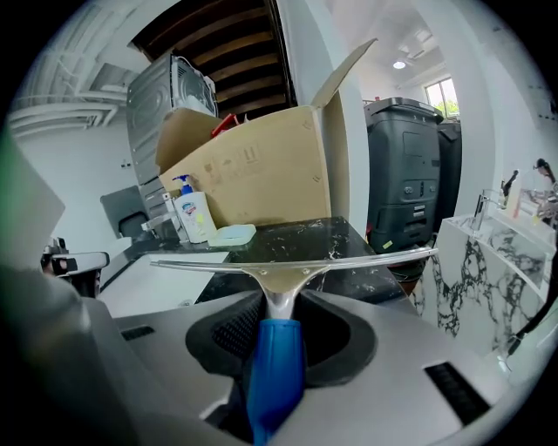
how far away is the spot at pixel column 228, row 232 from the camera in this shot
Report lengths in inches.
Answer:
Approximately 14.2 inches.
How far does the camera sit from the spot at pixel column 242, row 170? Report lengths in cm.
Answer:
It's roughly 31.4 centimeters from the lens.
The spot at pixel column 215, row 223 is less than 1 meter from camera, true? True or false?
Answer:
true
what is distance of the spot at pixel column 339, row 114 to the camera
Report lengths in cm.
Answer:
Around 45.4 centimeters.
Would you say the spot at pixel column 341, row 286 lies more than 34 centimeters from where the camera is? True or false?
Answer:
false
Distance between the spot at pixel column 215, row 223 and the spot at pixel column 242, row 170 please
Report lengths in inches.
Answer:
Looks like 8.2 inches.
